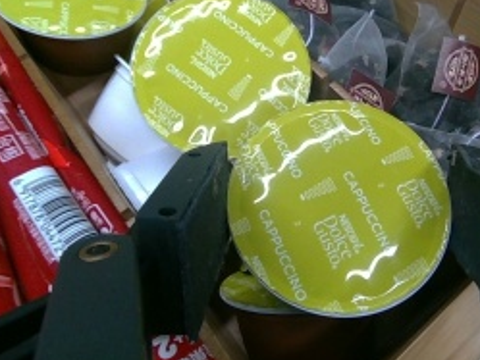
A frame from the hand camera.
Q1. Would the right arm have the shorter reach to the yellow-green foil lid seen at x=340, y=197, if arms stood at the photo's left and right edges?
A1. yes

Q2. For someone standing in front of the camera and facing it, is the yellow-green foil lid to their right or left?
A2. left

